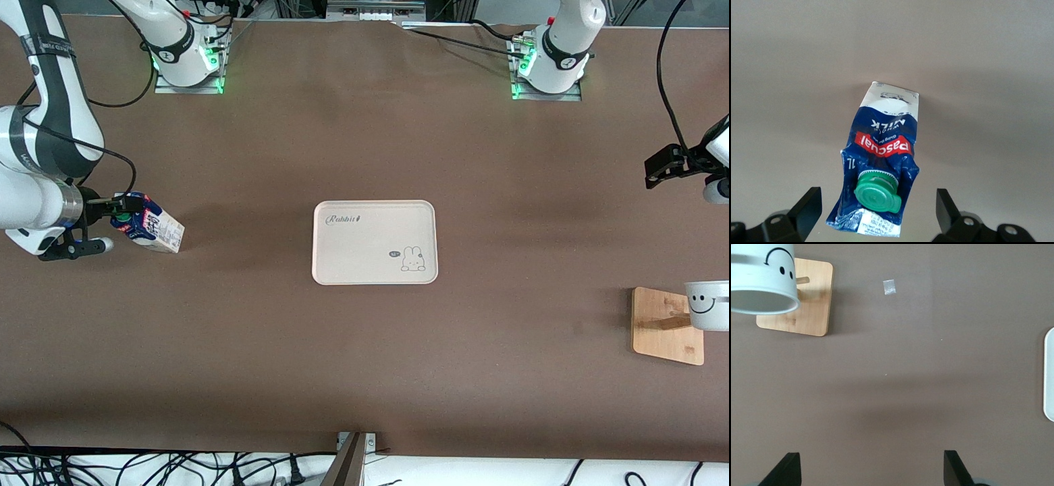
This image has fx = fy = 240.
Input: does the small pale scrap seen at (889, 286) fall within 20 centimetres of gripper tips
(1) Yes
(2) No
Output: 2
Input: does the cup seen at (751, 266) fall within 50 centimetres of gripper tips
(1) No
(2) Yes
Output: 2
